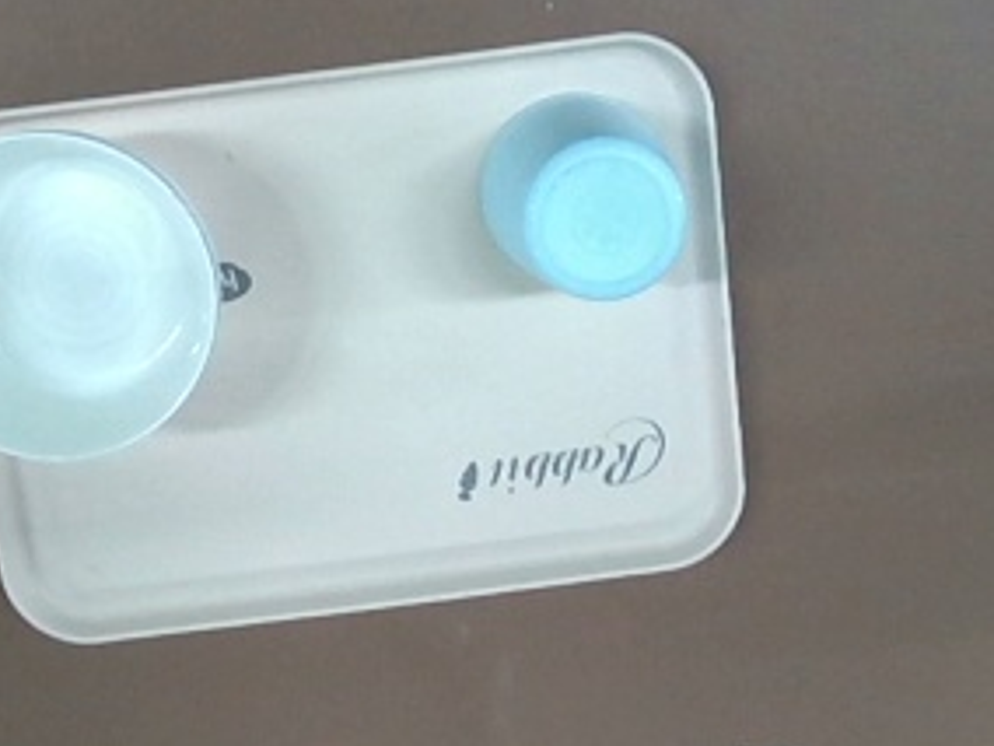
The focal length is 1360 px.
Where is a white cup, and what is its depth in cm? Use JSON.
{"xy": [50, 271], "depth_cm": 51.8}
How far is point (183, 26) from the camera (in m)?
0.53
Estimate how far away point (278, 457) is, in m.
0.56
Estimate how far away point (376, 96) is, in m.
0.53
